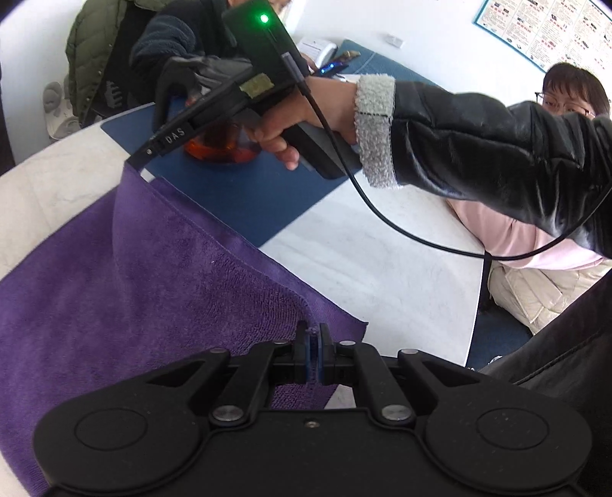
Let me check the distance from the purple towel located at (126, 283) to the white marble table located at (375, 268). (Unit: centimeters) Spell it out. twenty-six centimetres
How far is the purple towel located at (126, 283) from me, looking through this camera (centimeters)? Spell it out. twenty-one centimetres
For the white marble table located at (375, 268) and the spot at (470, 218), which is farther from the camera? the spot at (470, 218)
